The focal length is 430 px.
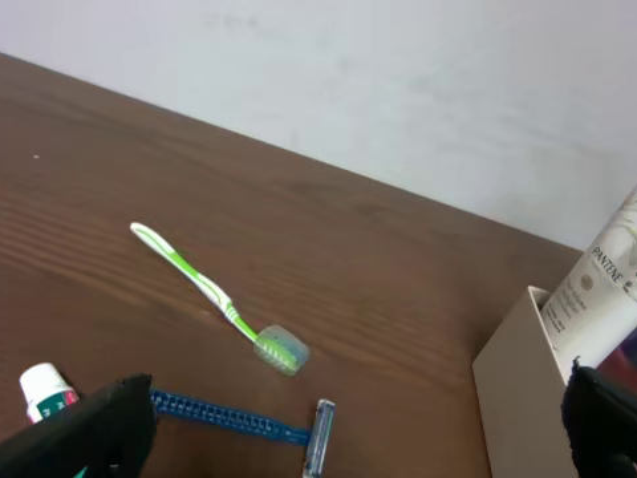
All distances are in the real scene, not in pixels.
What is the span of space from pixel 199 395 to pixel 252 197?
250 mm

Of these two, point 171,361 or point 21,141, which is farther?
point 21,141

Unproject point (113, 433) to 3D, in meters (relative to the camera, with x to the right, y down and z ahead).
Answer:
(-0.038, 0.036, 0.083)

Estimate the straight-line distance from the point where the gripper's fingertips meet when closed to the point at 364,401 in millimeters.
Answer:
217

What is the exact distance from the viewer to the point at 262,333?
30.8 centimetres

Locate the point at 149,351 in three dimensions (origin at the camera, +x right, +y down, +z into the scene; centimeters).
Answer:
(-10.7, 7.1, 28.2)

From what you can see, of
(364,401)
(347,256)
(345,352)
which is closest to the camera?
(364,401)

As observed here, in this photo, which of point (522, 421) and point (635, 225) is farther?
point (522, 421)

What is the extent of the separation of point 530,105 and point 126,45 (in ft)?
1.702

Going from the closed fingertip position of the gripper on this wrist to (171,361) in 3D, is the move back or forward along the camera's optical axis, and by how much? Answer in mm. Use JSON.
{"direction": "forward", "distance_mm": 185}

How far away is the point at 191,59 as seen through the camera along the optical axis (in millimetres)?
559

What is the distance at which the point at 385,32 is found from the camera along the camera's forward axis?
0.511 m

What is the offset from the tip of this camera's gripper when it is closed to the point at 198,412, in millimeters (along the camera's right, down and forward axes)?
(-75, 66, 159)

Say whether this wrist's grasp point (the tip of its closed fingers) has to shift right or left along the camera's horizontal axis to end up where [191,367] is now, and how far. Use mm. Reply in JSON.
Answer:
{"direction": "left", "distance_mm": 87}

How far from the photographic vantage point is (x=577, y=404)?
0.086 metres

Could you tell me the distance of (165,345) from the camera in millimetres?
288

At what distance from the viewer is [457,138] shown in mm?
566

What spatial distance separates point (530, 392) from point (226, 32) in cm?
50.9

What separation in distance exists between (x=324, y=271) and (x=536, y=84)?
36.6cm

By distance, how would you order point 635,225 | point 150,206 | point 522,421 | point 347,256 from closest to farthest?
point 635,225 < point 522,421 < point 150,206 < point 347,256

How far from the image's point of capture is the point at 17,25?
56.8cm

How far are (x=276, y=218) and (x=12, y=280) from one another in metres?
0.228

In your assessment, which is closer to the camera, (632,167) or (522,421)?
(522,421)

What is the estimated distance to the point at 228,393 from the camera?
0.272m

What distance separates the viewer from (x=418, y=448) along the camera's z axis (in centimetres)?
27.7

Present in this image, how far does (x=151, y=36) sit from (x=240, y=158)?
191 millimetres

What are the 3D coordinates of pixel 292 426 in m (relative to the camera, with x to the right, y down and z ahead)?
(-0.015, 0.115, 0.266)
